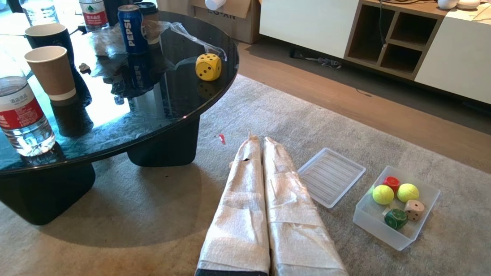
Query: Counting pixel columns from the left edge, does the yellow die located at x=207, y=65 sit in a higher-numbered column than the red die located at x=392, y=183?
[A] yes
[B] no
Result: B
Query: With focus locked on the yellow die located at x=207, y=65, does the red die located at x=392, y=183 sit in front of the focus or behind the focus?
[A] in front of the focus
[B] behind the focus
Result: B
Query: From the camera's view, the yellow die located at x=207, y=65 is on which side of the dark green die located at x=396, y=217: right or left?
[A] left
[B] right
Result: A
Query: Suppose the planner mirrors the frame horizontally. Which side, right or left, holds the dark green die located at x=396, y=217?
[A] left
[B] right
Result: A
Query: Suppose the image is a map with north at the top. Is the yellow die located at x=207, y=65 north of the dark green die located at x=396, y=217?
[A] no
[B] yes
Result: B
